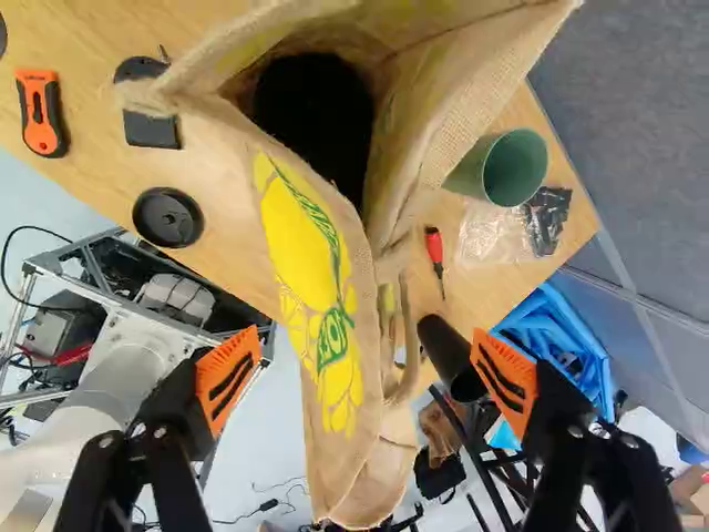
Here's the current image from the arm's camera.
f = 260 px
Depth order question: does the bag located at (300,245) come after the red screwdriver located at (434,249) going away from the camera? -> no
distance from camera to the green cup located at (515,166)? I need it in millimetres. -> About 342 mm from the camera.
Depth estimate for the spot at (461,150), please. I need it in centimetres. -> It's 15.7 cm away.
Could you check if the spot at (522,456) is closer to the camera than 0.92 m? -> no
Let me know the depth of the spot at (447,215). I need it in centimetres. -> Approximately 48.1 cm.
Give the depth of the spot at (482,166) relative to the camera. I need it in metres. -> I'd say 0.293 m.
